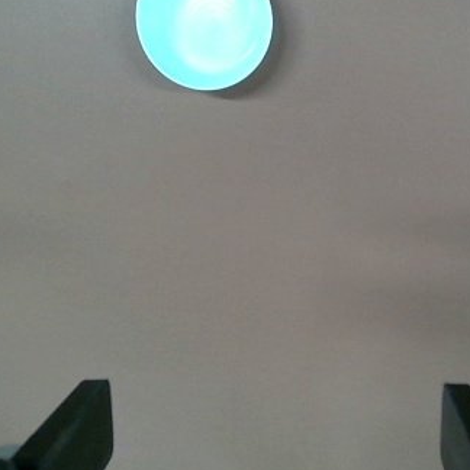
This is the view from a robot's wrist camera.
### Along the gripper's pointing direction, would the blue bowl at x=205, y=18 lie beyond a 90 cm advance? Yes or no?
no

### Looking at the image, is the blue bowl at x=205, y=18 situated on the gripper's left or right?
left

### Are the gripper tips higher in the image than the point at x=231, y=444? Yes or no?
yes

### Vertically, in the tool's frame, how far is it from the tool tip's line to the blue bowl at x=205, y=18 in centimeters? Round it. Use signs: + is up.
+18

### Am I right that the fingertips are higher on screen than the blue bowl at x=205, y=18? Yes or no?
no

